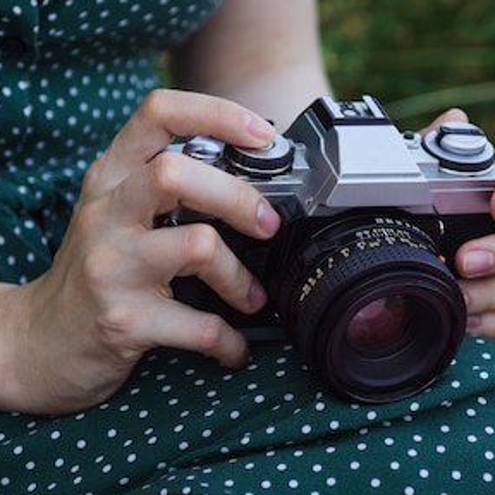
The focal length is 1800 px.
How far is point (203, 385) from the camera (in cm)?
67.6
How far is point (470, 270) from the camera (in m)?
0.70
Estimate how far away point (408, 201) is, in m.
0.67
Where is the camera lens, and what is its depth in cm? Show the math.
Location: (372, 308)
Edges: (317, 232), (427, 385)
Span in pixels = √((427 - 317)² + (385 - 232)²) = 188 px
True span ≈ 6.8 cm
Depth = focal length × true span / span in pixels = 1800 × 6.8 / 188 = 65.1 cm
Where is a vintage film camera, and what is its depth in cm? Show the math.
Location: (358, 244)
Edges: (351, 103), (365, 399)
Span in pixels = √((365 - 351)² + (399 - 103)²) = 296 px
True span ≈ 11.0 cm
Depth = focal length × true span / span in pixels = 1800 × 11.0 / 296 = 66.9 cm
